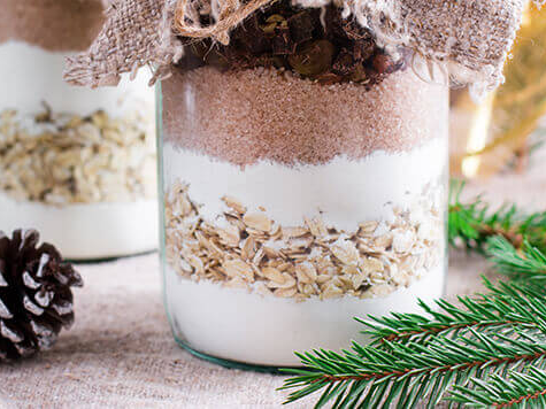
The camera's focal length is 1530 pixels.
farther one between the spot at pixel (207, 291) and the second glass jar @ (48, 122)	the second glass jar @ (48, 122)
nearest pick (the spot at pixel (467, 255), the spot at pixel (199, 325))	the spot at pixel (199, 325)
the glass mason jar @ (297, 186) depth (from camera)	50.1 centimetres
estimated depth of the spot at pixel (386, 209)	50.9 centimetres
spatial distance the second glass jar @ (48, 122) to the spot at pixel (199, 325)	12.6 centimetres
